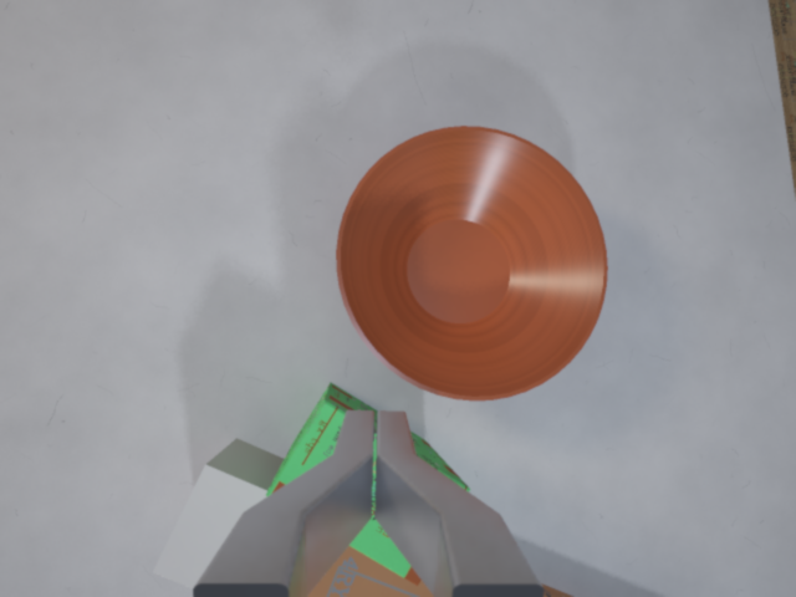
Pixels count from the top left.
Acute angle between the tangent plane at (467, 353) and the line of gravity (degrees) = 48°
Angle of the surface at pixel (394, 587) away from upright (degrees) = 90°
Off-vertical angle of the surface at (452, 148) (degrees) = 45°
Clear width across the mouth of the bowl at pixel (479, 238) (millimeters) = 148 millimetres
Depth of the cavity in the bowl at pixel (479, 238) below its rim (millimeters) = 38 millimetres
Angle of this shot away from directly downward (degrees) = 9°
